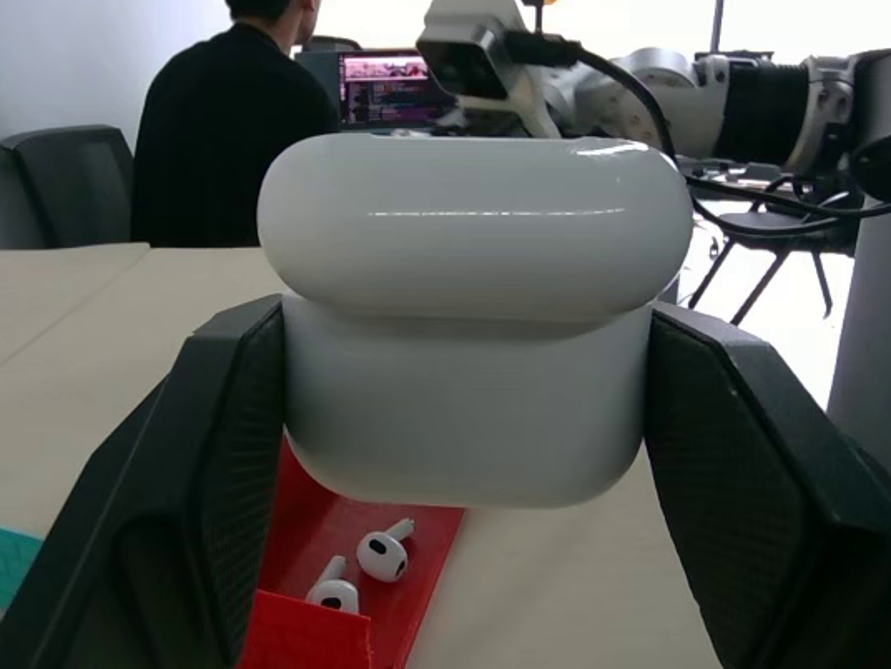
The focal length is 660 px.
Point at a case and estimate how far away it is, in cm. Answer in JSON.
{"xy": [467, 325], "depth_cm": 8.6}
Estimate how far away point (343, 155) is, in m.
0.09
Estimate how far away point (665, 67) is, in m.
0.35
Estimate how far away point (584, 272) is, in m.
0.08
